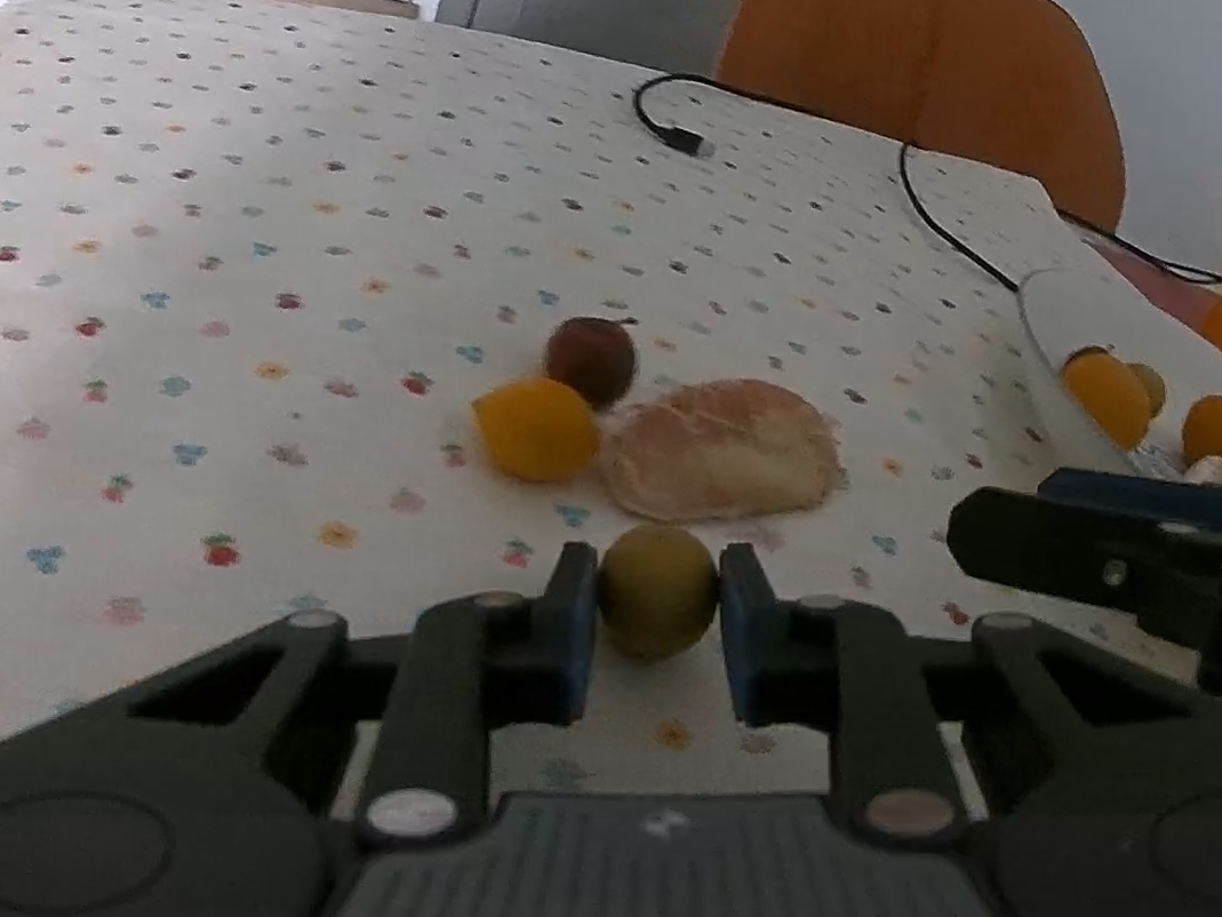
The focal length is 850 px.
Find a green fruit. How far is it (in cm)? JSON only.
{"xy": [656, 591], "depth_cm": 14.3}
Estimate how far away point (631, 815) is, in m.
0.06
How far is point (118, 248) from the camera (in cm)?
20.8
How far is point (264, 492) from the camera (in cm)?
16.7
